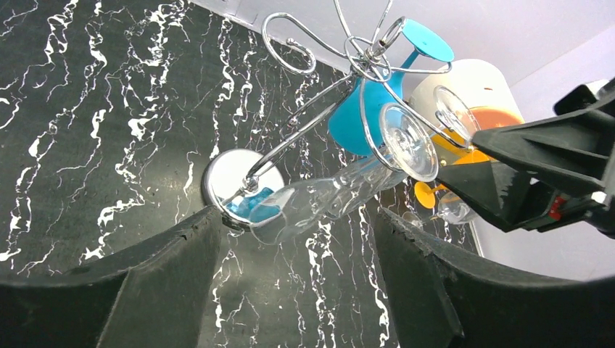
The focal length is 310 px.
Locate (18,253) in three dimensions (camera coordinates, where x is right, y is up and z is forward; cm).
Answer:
(-32.2, -8.7, 35.2)

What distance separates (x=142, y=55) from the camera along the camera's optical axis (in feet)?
1.791

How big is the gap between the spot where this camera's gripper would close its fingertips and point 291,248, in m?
0.404

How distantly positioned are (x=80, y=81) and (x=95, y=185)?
0.174m

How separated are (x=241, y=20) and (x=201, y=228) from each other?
0.719 m

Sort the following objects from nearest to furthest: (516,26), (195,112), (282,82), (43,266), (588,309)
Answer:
(588,309) → (43,266) → (195,112) → (282,82) → (516,26)

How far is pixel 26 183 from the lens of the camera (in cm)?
38.3

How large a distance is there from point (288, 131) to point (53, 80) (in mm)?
393

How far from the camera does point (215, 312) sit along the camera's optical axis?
433 millimetres

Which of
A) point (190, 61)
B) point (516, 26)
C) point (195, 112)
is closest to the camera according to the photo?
point (195, 112)

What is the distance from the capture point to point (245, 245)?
498 mm

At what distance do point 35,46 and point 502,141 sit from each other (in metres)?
0.608

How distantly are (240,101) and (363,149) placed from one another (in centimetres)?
29.9

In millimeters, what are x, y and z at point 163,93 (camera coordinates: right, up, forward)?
(-238, 143, 536)

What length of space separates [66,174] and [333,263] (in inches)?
17.04

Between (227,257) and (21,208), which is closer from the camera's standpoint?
(21,208)

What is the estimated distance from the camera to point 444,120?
0.934ft

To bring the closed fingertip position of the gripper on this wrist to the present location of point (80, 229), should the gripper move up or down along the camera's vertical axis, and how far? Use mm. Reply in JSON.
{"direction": "down", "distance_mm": 49}

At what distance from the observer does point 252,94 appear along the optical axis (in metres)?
0.644

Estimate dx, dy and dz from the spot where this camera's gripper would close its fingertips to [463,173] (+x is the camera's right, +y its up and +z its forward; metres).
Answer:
(0.151, 0.021, 0.137)

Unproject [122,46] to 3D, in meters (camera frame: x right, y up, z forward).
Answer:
(-0.309, 0.224, 0.533)

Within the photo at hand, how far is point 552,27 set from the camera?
2.510 feet

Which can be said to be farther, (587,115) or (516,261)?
(516,261)

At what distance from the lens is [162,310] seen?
0.283ft

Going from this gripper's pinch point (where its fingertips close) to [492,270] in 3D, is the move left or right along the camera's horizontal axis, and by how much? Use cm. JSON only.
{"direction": "right", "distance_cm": 4.9}

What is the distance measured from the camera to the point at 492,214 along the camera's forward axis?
0.275 m

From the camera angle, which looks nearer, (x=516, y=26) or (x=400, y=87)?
(x=400, y=87)
